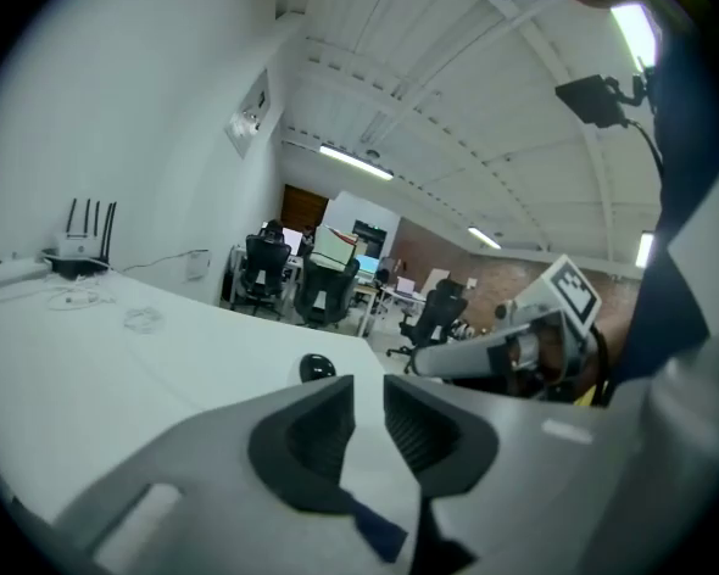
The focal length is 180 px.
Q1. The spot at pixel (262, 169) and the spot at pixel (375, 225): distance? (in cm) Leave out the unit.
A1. 327

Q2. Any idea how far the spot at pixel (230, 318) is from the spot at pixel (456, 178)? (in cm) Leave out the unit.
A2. 350

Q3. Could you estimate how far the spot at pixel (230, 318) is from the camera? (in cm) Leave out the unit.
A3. 46

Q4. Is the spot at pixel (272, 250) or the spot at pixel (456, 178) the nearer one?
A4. spot at pixel (272, 250)

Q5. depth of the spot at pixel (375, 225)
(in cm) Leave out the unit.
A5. 490

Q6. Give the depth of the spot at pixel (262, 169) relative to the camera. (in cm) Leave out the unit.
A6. 222

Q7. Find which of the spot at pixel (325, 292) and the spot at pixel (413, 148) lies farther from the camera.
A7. spot at pixel (413, 148)

